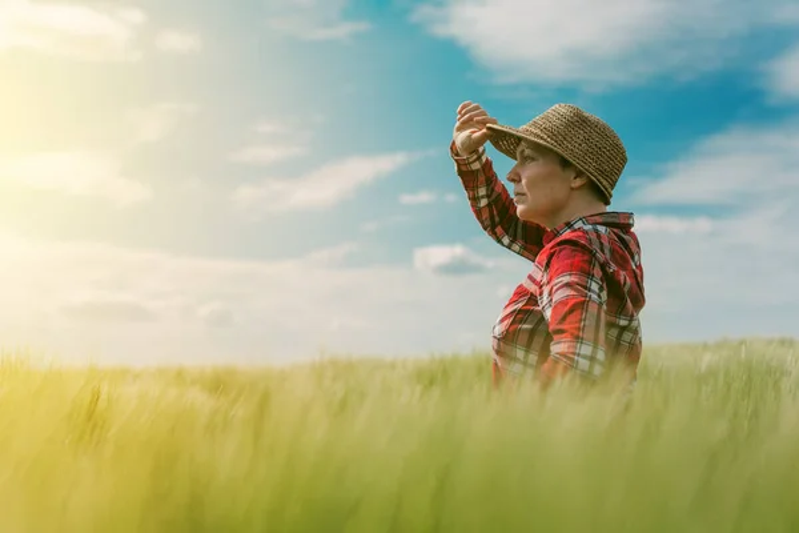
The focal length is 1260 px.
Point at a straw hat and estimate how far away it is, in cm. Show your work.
Location: (570, 143)
Endpoints: (488, 124), (626, 160)
Apparent size = √((626 − 488)² + (160 − 124)²) = 143 px
Real size ≈ 30.7 cm
Distance from the camera = focal length × real size ÷ apparent size = 1260 × 30.7 ÷ 143 = 270.5 cm
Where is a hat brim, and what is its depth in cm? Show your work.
Location: (517, 136)
Endpoints: (486, 125), (611, 192)
Apparent size = √((611 − 486)² + (192 − 125)²) = 142 px
Real size ≈ 33.2 cm
Distance from the camera = focal length × real size ÷ apparent size = 1260 × 33.2 ÷ 142 = 294.6 cm
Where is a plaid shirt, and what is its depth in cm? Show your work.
Location: (562, 284)
Endpoints: (453, 143), (631, 380)
Apparent size = √((631 − 453)² + (380 − 143)²) = 296 px
Real size ≈ 59.9 cm
Distance from the camera = focal length × real size ÷ apparent size = 1260 × 59.9 ÷ 296 = 255.0 cm
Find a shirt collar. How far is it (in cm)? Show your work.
Location: (593, 221)
Endpoints: (543, 235), (633, 216)
Apparent size = √((633 − 543)² + (235 − 216)²) = 92 px
Real size ≈ 19.1 cm
Distance from the camera = focal length × real size ÷ apparent size = 1260 × 19.1 ÷ 92 = 261.6 cm
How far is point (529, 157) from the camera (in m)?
2.740
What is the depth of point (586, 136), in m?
2.699
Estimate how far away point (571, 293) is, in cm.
239.0
